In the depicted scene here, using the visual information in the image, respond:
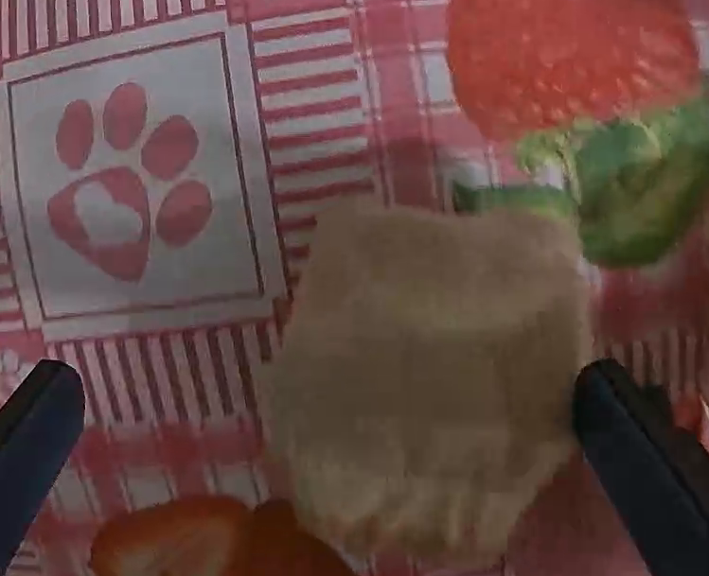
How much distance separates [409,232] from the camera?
11.2 cm

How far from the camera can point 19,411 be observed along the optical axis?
0.289 ft

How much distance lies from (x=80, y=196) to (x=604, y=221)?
13.5 centimetres

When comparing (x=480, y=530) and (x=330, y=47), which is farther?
(x=330, y=47)

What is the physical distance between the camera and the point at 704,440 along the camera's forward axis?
0.16 metres

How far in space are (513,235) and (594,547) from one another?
0.08 m

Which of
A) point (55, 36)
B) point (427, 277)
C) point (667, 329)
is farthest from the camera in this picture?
point (667, 329)

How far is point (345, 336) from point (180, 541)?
0.10 metres

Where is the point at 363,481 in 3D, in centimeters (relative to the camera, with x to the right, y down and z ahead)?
(0.2, 3.6, 10.5)

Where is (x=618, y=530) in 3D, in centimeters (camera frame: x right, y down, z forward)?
(6.2, 6.0, 12.0)

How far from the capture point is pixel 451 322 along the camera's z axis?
4.09 inches

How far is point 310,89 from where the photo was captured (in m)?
0.13

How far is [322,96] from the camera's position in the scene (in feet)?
0.43

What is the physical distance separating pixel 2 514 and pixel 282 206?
9.2cm

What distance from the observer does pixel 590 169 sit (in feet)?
0.45

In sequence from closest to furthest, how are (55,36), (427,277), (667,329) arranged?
(427,277)
(55,36)
(667,329)

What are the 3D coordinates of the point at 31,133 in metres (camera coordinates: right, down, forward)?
(-0.084, -0.038, 0.131)

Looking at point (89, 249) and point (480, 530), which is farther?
point (89, 249)

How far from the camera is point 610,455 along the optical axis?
9.6cm

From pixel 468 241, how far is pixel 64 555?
0.16 meters

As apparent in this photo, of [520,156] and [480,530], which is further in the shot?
[520,156]

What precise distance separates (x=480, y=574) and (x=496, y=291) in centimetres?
10.5

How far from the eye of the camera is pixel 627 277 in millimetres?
144
